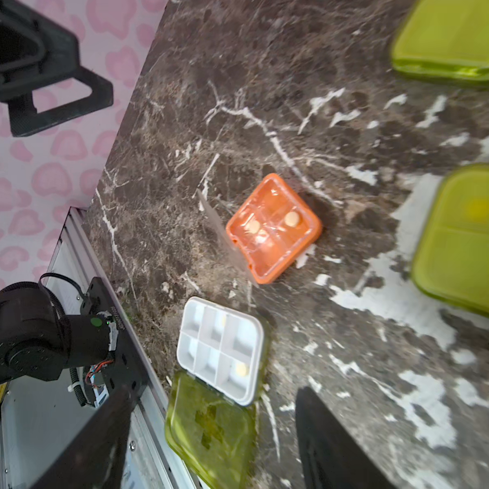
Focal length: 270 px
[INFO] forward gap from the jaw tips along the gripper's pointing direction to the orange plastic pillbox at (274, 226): 14.7 centimeters
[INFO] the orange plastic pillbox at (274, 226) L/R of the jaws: Right
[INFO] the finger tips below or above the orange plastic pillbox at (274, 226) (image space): Below
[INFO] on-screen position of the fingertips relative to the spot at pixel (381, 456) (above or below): Above
